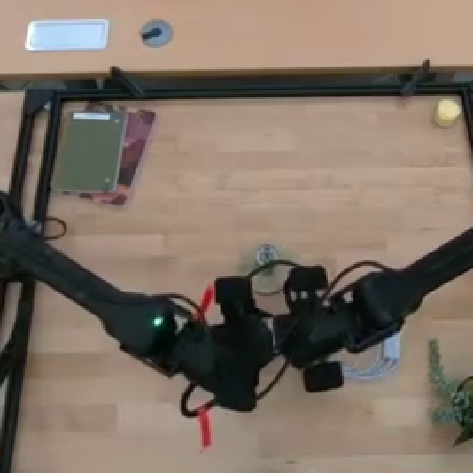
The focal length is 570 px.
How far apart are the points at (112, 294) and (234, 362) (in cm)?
16.7
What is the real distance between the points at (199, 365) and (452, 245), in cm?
33.4
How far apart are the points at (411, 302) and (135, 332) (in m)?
0.338
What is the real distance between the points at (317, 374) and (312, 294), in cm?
11.7
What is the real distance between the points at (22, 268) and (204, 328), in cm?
25.3
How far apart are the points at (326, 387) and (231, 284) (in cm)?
21.1
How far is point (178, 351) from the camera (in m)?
0.688
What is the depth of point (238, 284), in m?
0.802
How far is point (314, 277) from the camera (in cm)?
88.0
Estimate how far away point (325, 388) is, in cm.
83.0
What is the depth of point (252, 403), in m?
0.783
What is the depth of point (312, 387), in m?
0.827
